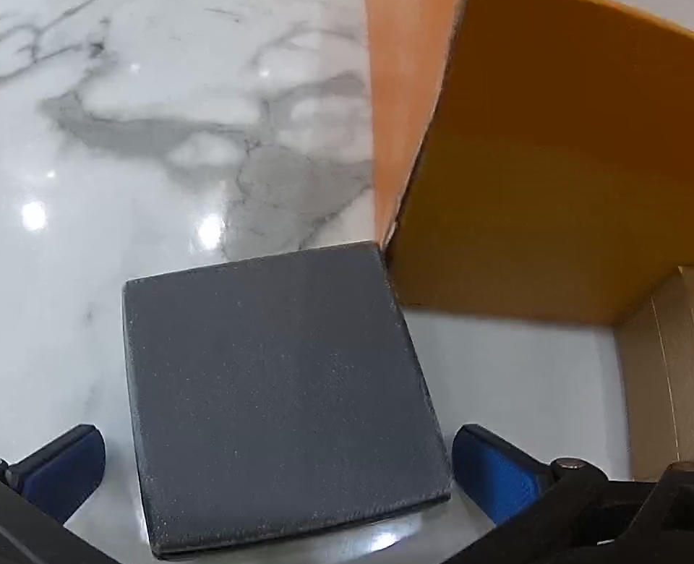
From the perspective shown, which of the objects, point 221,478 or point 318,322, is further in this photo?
point 318,322

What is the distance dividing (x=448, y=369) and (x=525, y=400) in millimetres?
28

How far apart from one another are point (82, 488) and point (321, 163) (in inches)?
5.69

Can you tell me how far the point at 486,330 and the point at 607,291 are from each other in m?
0.043

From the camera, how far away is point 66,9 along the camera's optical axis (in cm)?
25.6

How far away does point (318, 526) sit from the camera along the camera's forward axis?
4.20 inches

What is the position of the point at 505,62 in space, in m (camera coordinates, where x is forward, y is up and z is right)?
(0.093, 0.041, 0.031)

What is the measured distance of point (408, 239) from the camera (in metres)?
0.144

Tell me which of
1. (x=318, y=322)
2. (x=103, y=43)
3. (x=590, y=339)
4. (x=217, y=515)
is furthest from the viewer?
(x=103, y=43)

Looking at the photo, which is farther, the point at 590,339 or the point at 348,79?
the point at 348,79

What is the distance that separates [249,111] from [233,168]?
33 millimetres

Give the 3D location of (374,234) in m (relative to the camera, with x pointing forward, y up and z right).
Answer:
(0.191, 0.017, 0.010)

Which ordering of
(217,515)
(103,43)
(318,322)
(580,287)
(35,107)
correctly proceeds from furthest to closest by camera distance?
(103,43) → (35,107) → (580,287) → (318,322) → (217,515)

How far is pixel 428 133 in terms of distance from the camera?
0.364ft

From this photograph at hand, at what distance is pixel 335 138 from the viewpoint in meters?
0.214

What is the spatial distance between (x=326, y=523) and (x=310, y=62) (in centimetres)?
20.4

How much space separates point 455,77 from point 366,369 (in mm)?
69

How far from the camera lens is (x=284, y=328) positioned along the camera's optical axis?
130 millimetres

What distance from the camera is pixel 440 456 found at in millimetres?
117

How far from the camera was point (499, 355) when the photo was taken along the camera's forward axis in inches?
6.81

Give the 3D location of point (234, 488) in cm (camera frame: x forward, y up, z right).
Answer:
(11.0, -4.5, -2.4)

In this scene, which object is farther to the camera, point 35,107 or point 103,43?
point 103,43

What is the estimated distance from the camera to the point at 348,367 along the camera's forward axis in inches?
5.00
